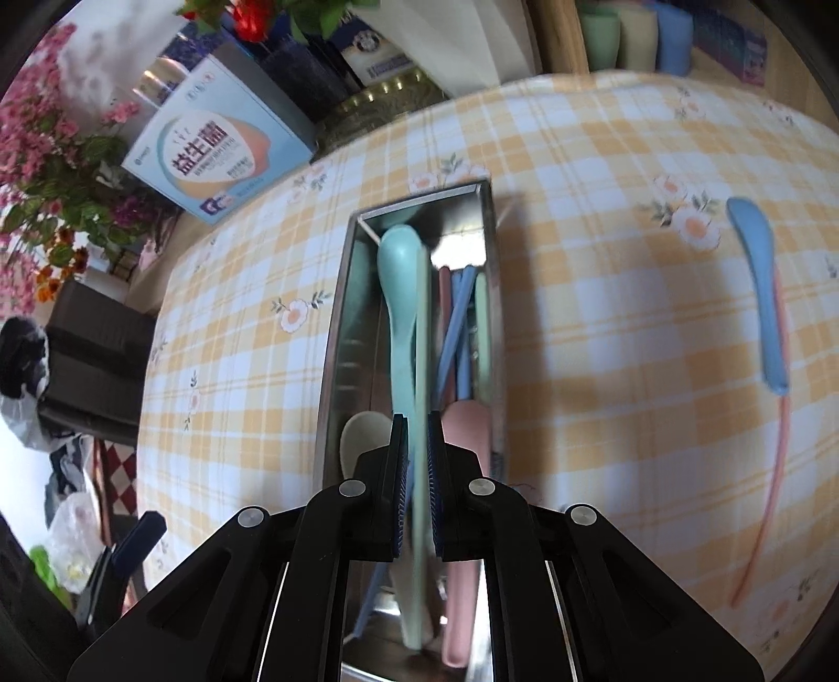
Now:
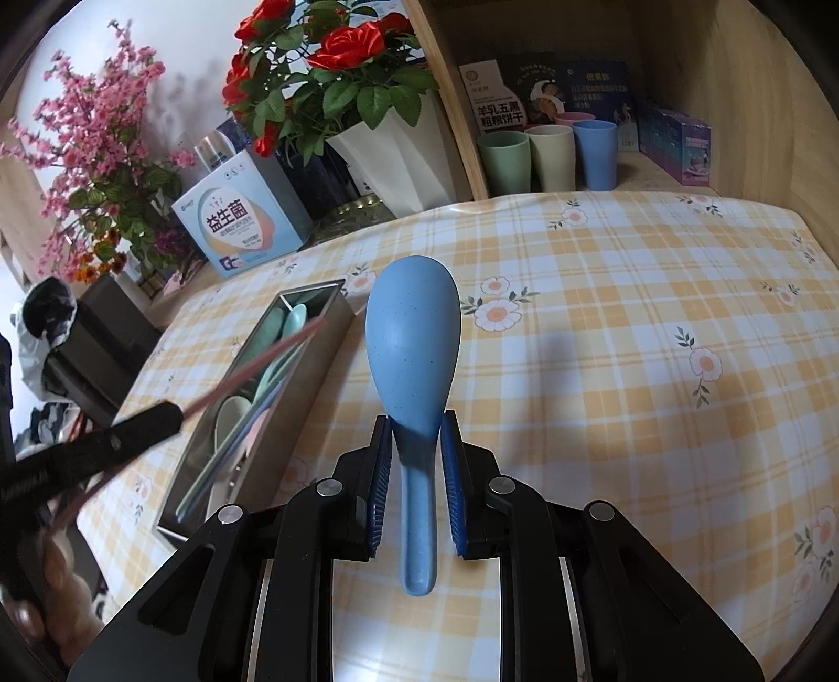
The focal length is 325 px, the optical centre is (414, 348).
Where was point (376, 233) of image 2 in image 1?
[444, 116]
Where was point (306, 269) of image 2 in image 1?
[350, 177]
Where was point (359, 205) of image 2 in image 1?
[370, 95]
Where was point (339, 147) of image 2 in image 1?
[374, 9]
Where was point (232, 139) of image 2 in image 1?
[182, 60]
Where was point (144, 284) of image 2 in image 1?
[115, 269]
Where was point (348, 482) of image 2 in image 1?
on the gripper
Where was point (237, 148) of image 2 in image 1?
[194, 64]
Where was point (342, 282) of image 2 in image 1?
[486, 183]
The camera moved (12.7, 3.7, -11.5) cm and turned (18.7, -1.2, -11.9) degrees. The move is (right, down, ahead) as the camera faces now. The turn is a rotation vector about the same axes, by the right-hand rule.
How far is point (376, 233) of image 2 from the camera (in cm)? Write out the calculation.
In image 1: (444, 116)
Lens distortion: too large to triangulate
Depth by eye: about 43.7 cm
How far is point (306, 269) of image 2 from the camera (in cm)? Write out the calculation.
In image 1: (350, 177)
Lens distortion: too large to triangulate
Depth by eye: about 45.3 cm
